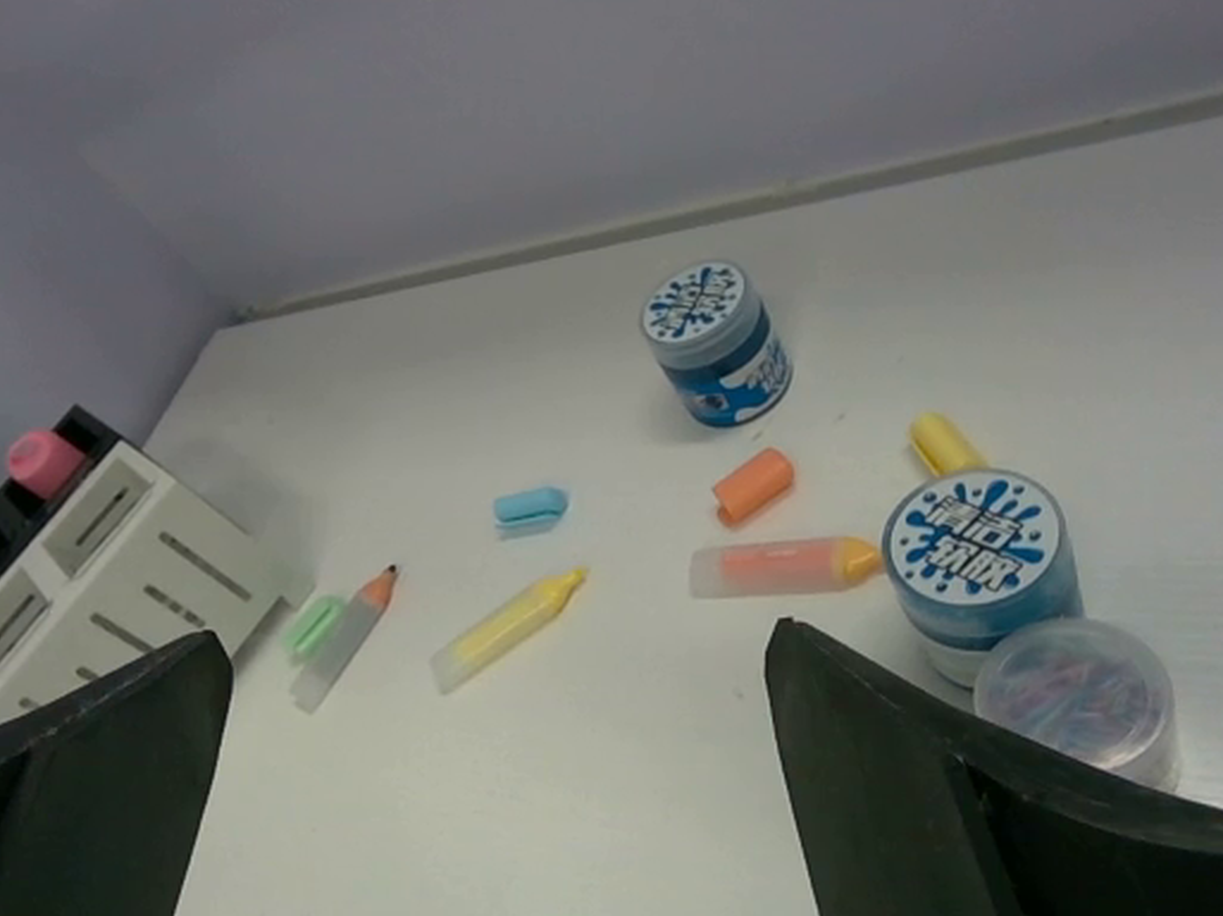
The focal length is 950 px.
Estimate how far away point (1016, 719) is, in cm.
31.7
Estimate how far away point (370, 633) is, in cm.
59.3
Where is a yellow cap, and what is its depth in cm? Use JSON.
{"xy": [945, 452], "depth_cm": 43.1}
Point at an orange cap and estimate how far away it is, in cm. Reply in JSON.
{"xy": [766, 475], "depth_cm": 47.9}
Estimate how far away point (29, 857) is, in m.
0.09
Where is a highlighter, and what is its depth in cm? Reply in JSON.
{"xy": [528, 611], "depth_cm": 52.0}
